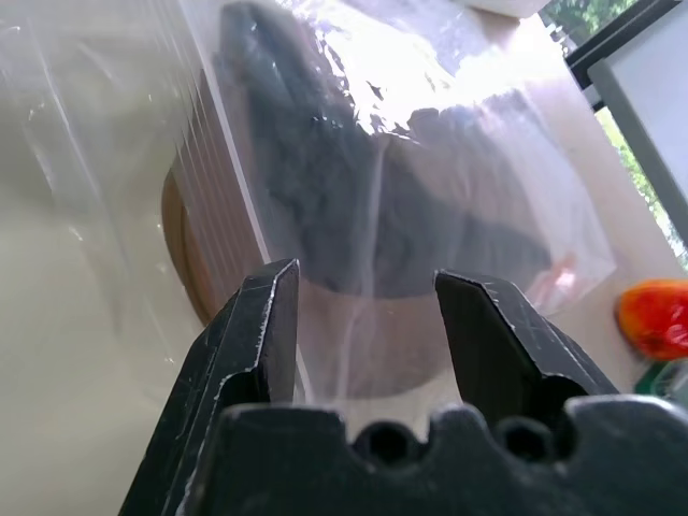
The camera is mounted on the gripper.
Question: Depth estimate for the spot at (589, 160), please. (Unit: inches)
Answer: 18.0 in.

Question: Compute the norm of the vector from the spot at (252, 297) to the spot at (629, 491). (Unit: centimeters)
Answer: 6.0 cm.

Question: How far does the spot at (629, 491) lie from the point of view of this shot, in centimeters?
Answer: 4.8 cm.

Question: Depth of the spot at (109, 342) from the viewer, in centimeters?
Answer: 15.3 cm.

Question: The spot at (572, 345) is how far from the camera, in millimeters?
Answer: 68 mm.

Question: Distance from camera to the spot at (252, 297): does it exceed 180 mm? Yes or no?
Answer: No.

